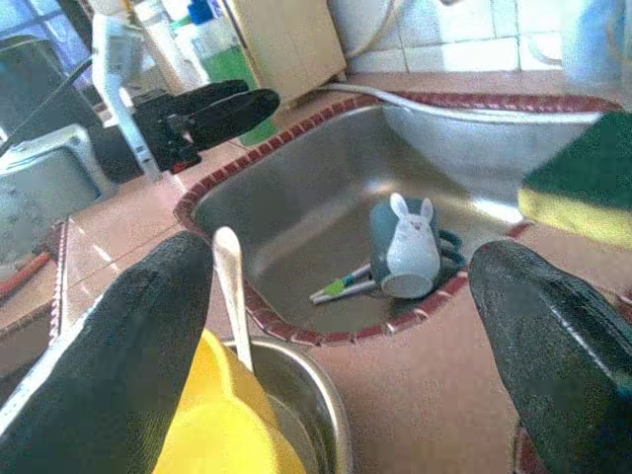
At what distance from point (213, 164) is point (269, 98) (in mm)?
308

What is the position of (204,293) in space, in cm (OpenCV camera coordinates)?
(-2.6, 1.5, 9.1)

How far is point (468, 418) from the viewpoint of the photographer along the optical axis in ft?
0.545

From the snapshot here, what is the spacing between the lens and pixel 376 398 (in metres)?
0.189

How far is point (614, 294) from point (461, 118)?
0.293 meters

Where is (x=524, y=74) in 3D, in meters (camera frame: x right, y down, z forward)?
(0.229, -0.172, 0.439)

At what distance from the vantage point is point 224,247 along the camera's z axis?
0.256 meters

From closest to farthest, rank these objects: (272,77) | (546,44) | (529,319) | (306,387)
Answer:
(529,319), (306,387), (546,44), (272,77)

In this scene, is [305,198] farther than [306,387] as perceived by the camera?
Yes

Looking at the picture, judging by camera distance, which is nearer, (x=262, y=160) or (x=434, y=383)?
(x=434, y=383)

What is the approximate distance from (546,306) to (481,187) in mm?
461

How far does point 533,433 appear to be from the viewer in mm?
74

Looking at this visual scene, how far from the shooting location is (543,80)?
0.408 metres

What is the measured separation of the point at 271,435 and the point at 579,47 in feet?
1.282

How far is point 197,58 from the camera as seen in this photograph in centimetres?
56.5

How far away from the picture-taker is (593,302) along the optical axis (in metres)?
0.065

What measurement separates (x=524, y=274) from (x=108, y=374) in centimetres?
7.4

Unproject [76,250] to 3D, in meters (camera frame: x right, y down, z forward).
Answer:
(-0.326, 0.027, 0.535)

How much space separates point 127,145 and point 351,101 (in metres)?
0.397

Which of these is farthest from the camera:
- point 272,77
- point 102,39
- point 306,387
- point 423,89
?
point 272,77

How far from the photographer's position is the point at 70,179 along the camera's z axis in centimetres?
27.4

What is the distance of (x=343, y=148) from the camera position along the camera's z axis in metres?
0.621

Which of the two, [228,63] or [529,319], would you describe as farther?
[228,63]
